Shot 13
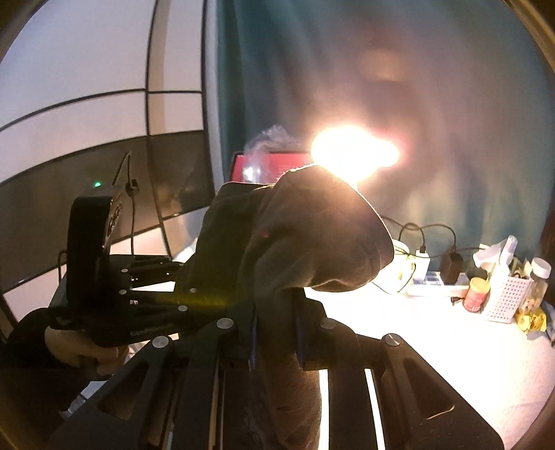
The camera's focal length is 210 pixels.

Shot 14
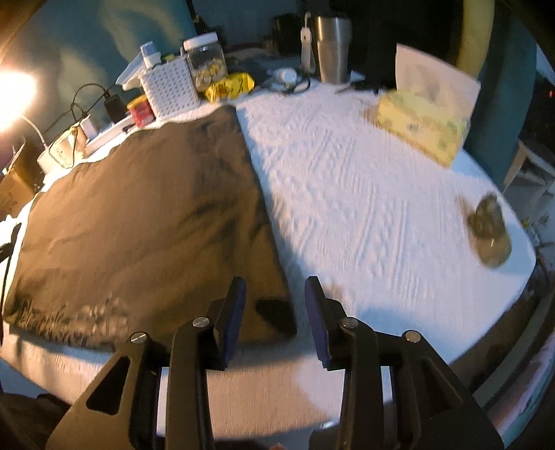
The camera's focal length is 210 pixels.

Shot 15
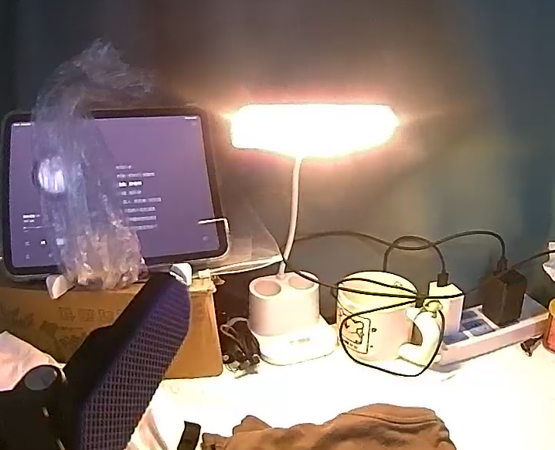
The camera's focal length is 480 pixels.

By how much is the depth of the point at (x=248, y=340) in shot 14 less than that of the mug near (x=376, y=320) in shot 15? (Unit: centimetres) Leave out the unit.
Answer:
41.8
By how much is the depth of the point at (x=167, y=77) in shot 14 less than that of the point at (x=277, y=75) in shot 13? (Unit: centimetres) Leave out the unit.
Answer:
21.9
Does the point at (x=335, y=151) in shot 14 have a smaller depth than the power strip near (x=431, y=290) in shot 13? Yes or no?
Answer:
yes
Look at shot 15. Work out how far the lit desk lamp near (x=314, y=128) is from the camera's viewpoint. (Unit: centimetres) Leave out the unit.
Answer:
41.1
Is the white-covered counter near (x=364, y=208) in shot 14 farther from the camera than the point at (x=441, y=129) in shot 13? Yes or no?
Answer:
no
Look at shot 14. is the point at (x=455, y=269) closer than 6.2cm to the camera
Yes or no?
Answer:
no
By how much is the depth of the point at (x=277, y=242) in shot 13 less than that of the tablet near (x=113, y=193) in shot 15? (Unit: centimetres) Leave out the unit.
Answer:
34.8
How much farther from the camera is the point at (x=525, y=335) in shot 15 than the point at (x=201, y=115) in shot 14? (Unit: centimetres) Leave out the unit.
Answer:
23.3
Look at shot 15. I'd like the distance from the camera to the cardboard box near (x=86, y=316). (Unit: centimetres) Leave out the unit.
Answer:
46.7
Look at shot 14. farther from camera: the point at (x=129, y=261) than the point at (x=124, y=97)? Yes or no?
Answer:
no
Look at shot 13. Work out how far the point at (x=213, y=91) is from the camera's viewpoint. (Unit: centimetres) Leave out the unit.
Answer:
53.8
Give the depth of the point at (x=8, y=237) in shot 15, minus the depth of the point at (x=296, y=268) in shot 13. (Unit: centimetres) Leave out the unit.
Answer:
32.8
